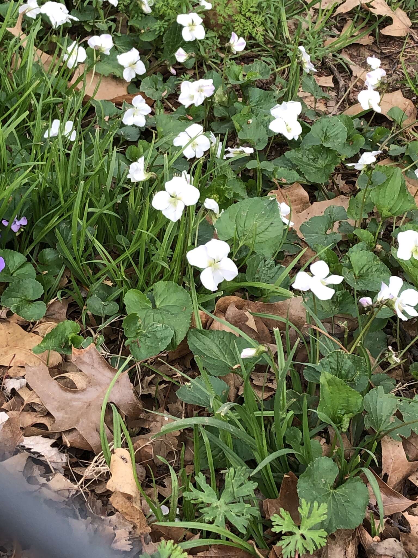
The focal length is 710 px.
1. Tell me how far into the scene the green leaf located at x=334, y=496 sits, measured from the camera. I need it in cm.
I'd estimate 39.1 cm.
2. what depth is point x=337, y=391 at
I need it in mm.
Roughly 406 mm.
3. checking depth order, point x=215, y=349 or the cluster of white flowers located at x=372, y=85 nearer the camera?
Point x=215, y=349, it seems.
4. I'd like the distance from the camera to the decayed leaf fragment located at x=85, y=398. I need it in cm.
Somewhere near 44.0 cm.
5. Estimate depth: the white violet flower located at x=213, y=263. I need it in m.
0.452 m.
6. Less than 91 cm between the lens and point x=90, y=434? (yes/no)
Yes
